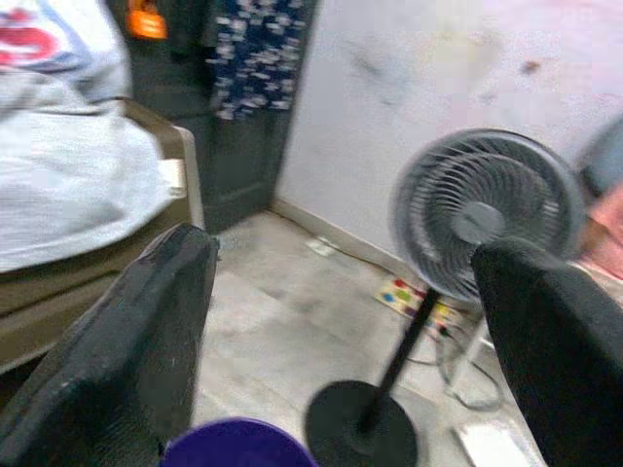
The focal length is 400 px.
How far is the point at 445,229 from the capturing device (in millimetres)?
588

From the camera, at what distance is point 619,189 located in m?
0.991

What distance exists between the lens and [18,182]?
33.2 cm

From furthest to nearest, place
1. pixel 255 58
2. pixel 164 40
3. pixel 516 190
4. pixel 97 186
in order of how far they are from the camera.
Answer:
pixel 255 58
pixel 164 40
pixel 516 190
pixel 97 186

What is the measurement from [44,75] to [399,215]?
0.483 m

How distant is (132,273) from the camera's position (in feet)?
0.228

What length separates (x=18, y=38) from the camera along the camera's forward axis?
1.332 feet

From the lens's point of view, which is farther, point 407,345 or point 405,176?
point 407,345

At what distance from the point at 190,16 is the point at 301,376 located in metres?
0.939

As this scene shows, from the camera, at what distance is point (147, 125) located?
0.477 meters

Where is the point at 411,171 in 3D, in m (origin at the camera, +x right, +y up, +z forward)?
(0.151, 0.086, 0.589)

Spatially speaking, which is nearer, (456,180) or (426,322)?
(456,180)

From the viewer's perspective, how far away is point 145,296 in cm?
6.4

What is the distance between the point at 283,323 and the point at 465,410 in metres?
0.556

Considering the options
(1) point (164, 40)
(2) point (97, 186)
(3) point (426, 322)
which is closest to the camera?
(2) point (97, 186)

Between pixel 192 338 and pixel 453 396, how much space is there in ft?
3.886

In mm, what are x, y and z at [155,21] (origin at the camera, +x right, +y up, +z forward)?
(-330, 443, 841)

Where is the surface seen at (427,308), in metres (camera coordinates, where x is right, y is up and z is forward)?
(0.221, -0.149, 0.740)

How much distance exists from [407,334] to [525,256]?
2.448ft

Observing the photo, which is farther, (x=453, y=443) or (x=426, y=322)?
(x=453, y=443)

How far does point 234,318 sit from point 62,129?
0.862 m

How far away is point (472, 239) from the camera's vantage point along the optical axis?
56.2 centimetres

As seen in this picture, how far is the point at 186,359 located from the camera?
80 millimetres
